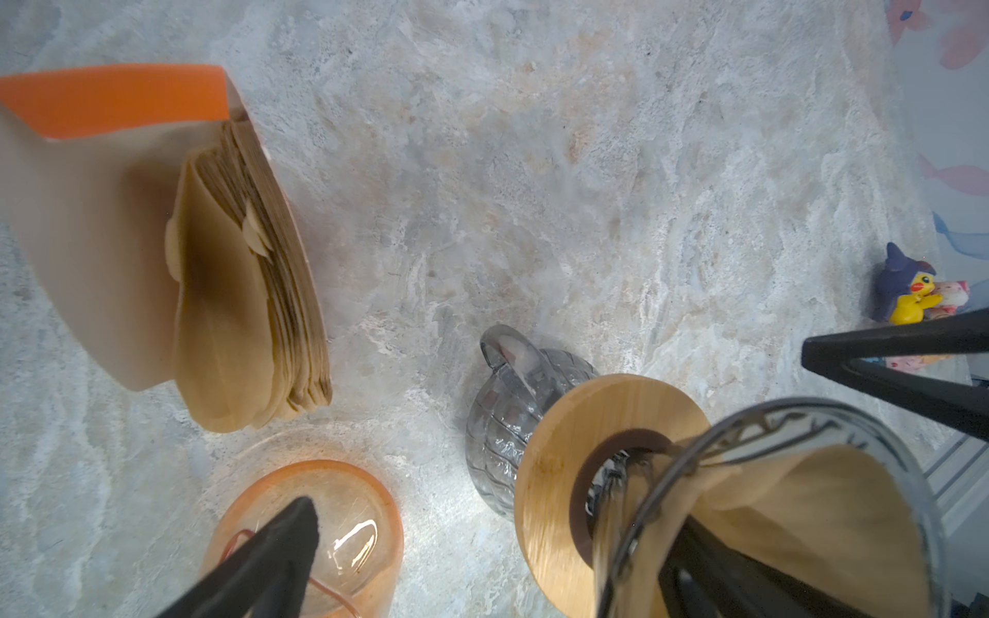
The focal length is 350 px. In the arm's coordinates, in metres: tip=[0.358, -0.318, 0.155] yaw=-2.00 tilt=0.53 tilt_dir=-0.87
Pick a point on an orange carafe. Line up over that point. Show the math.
Orange carafe: pixel (369, 513)
Where the gripper would land: (430, 399)
Gap right in the picture ~ -0.039 m
Gap up in the picture ~ -0.065 m
Picture right, in the arm's axes = (cos(yaw), sin(yaw)) = (cos(-2.00), sin(-2.00)) = (-0.416, -0.909)
Picture up, in the arm's axes = (-sin(yaw), cos(yaw)) = (0.909, -0.416)
Move = gap right * picture right + gap up * picture up = -0.039 * (-0.416, -0.909) + (-0.065) * (0.909, -0.416) = (-0.043, 0.062) m
New position = tip + move = (0.358, -0.318) + (-0.043, 0.062) = (0.315, -0.256) m
Distance to move = sqrt((-0.043)**2 + 0.062**2) = 0.075 m
Lined up before moving (within 0.02 m)? 0.075 >= 0.02, so no
